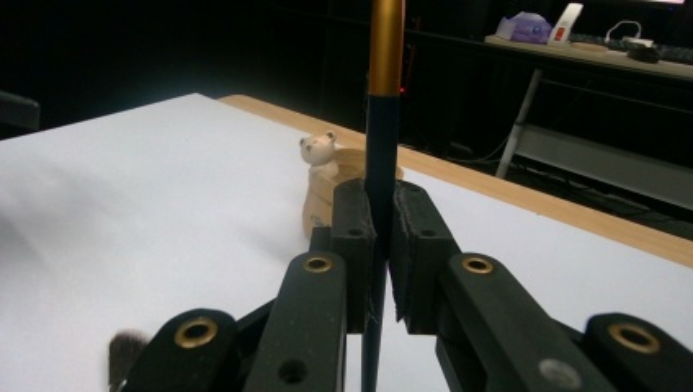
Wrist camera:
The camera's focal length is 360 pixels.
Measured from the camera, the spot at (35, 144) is 0.450 metres away.
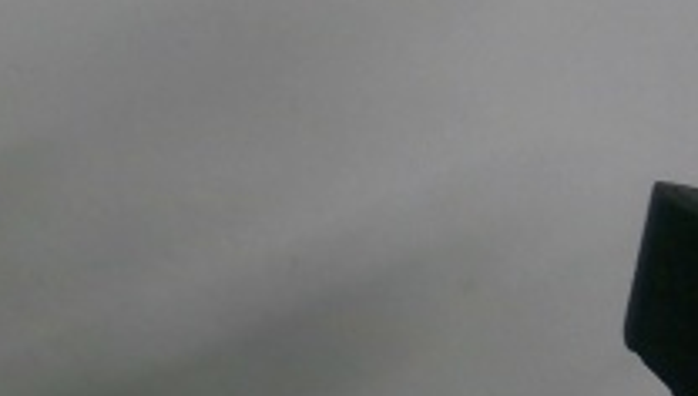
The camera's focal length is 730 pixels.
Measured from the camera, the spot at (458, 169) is 0.149 metres away.
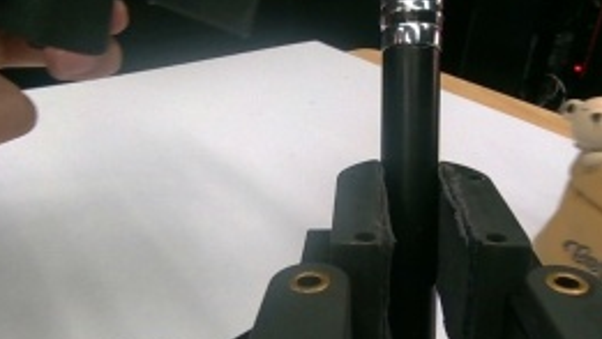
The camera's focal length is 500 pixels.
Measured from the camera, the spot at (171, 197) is 0.325 metres away.
